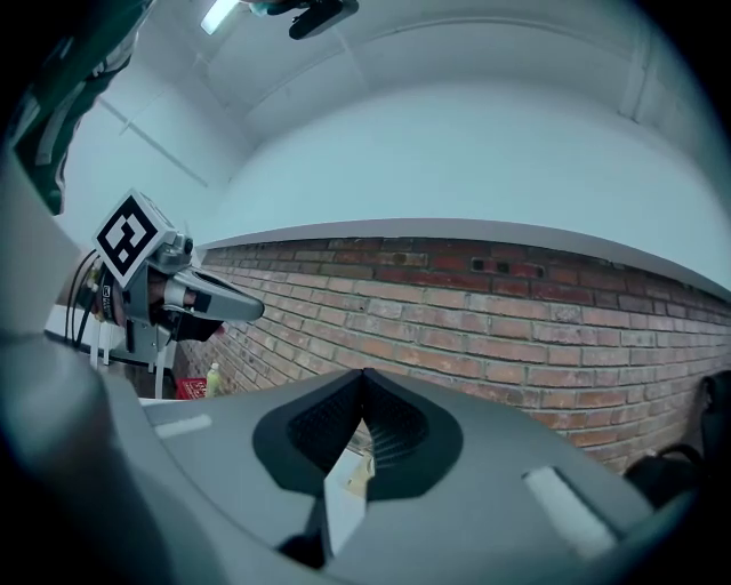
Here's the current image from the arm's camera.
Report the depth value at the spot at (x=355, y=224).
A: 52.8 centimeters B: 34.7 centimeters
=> A
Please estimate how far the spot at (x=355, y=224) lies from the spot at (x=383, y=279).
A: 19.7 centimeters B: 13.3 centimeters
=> A
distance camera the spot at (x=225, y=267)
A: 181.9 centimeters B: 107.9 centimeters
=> B
